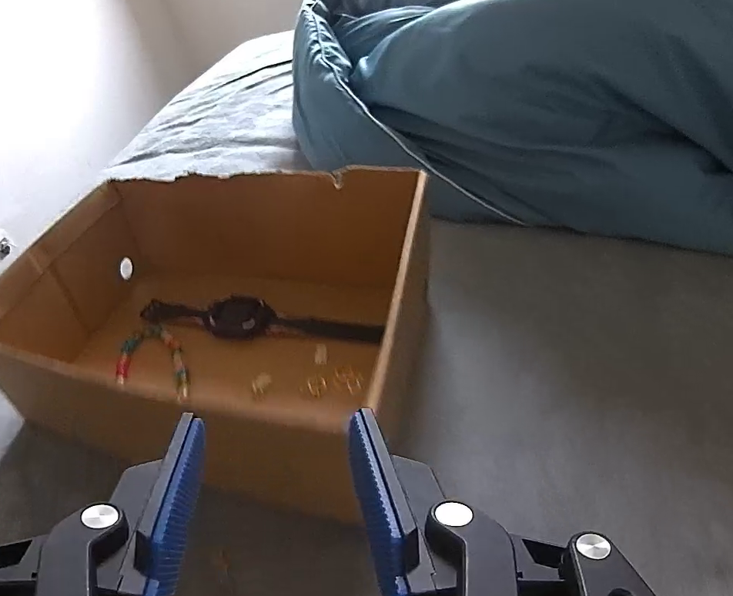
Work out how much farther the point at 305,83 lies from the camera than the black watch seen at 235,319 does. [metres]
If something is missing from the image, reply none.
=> Around 0.16 m, I think.
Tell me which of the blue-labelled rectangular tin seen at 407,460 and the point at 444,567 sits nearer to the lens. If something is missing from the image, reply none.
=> none
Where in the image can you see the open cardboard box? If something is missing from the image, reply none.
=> 267,460
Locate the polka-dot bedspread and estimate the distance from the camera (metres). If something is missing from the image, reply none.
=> none
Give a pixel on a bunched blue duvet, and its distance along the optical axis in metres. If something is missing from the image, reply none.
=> 613,75, 0.33 m
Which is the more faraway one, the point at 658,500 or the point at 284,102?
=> The point at 284,102 is farther.
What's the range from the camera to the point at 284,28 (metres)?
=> About 1.68 m from the camera.
